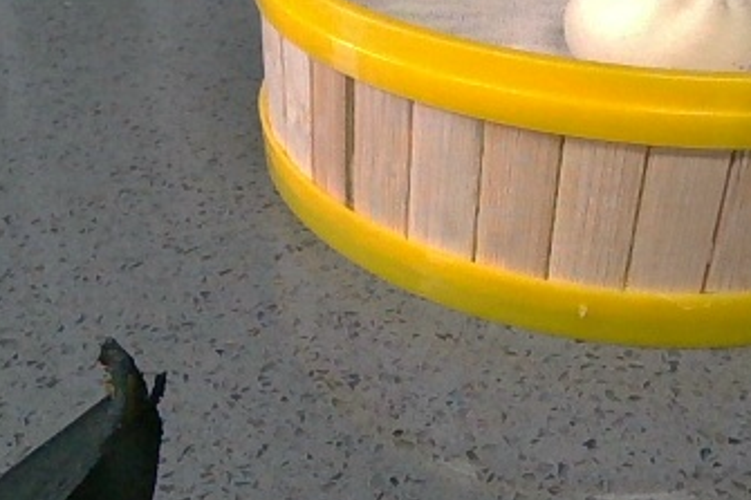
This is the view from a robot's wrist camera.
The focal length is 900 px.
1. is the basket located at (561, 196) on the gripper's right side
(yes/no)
Yes
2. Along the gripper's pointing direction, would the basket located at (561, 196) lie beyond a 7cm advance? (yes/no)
Yes
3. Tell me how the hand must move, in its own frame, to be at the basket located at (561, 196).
1.7cm right, then 2.2cm down, then 9.3cm forward
